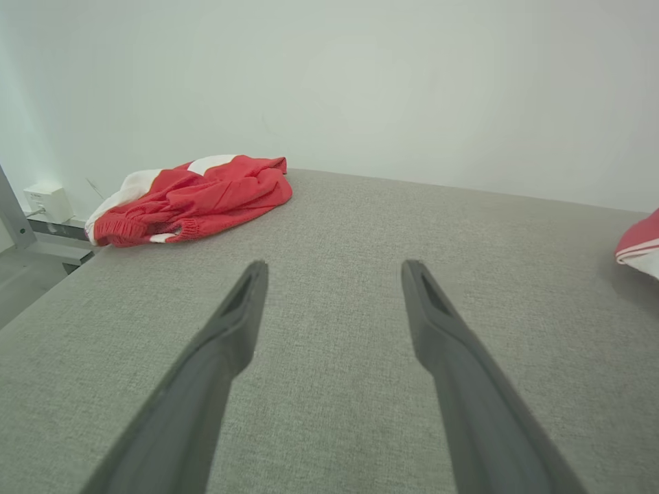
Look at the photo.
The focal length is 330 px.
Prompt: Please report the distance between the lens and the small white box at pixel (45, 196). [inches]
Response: Estimated at 30.4 inches.

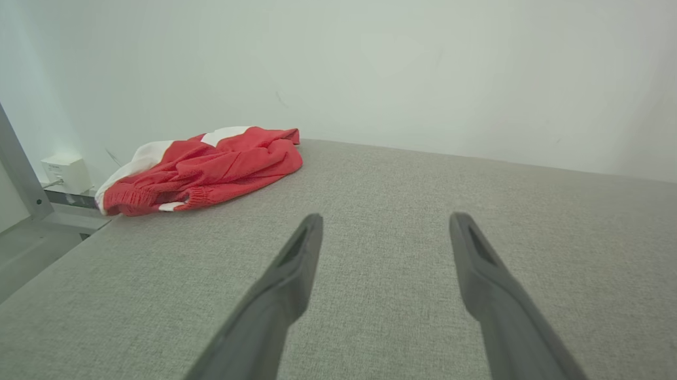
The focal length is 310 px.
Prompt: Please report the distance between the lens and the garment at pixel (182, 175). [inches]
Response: Estimated at 12.0 inches.

